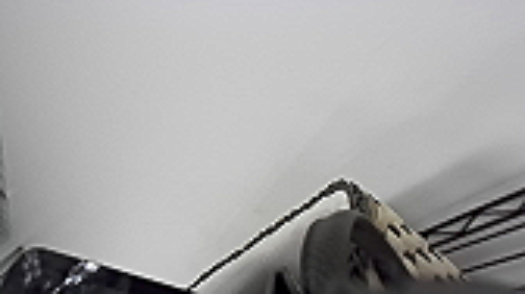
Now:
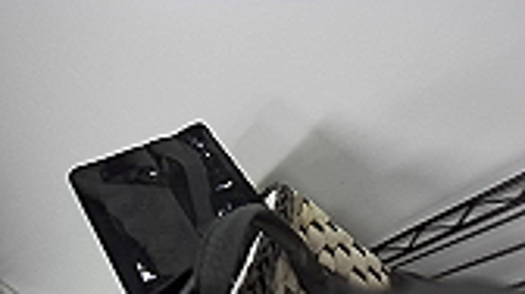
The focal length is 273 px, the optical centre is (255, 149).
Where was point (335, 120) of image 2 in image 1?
[394, 102]
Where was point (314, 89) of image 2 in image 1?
[373, 70]
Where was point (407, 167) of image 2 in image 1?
[469, 151]
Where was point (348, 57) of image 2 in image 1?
[415, 36]
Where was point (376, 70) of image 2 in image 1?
[446, 49]
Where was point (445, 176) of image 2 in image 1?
[511, 160]
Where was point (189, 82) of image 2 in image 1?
[236, 65]
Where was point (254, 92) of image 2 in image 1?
[307, 74]
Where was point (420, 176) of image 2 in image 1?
[482, 160]
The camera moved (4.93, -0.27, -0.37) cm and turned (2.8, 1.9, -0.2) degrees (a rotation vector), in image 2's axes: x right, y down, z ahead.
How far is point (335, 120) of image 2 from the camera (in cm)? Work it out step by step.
Same point in image 1: (394, 102)
Lens distortion: small
Without the rotation = (394, 102) rotated by (-2.8, -1.9, 0.2) degrees = (382, 117)
Shift in x = 382 - 335 = 47 px
Pixels from centre = 382 - 255 = 127 px
Depth = (focal length * move right - pixels from centre * move ahead) / shift = (273 * 4.93 - 127 * (-0.37)) / 47 = (1345.89 - (-46.99)) / 47 = 1392.88 / 47 = 29.6 cm
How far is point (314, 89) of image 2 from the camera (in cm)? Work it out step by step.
Same point in image 1: (373, 70)
Lens distortion: small
Without the rotation = (373, 70) rotated by (-2.8, -1.9, 0.2) degrees = (361, 86)
Shift in x = 361 - 314 = 47 px
Pixels from centre = 361 - 255 = 106 px
Depth = (focal length * move right - pixels from centre * move ahead) / shift = (273 * 4.93 - 106 * (-0.37)) / 47 = (1345.89 - (-39.22)) / 47 = 1385.11 / 47 = 29.5 cm
